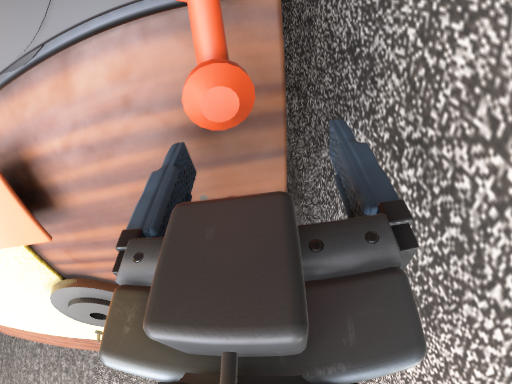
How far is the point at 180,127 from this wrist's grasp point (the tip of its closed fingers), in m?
0.063

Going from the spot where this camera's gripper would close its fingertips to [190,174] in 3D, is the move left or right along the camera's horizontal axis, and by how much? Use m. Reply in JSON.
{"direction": "left", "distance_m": 0.045}

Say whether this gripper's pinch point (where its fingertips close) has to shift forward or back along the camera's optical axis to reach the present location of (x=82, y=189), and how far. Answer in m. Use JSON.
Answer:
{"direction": "forward", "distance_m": 0.030}

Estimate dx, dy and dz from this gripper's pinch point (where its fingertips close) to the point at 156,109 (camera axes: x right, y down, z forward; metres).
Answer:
(-0.074, -0.030, 0.000)

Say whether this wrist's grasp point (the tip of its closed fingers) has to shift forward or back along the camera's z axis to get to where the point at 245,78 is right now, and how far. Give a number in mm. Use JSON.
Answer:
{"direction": "back", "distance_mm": 87}

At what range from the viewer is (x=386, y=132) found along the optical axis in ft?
0.883

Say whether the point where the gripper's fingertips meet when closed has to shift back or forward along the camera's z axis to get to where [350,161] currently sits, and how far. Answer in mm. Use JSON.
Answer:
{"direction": "back", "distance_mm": 47}

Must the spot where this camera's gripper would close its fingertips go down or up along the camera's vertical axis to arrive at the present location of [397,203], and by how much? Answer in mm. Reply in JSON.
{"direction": "down", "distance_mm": 34}

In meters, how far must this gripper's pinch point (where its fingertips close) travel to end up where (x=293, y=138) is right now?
0.595

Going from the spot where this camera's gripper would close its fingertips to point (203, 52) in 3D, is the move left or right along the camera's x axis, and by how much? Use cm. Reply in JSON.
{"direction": "left", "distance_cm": 2.0}

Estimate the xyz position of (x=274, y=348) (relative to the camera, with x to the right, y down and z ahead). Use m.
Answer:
(0.003, 0.028, 0.036)

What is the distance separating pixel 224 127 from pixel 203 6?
0.045m

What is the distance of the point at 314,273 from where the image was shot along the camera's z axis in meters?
0.062

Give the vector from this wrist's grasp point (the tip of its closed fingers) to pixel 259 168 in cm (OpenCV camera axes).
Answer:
(0.2, 0.9, 5.5)

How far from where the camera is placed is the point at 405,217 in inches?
3.04

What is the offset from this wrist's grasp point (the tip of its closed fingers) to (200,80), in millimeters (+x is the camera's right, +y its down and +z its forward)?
(-18, -3, -91)

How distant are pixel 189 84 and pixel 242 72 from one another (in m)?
0.017

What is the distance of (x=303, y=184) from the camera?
0.716 meters

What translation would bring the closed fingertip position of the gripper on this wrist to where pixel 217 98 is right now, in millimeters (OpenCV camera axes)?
(-13, 2, -89)

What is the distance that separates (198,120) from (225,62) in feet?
0.068
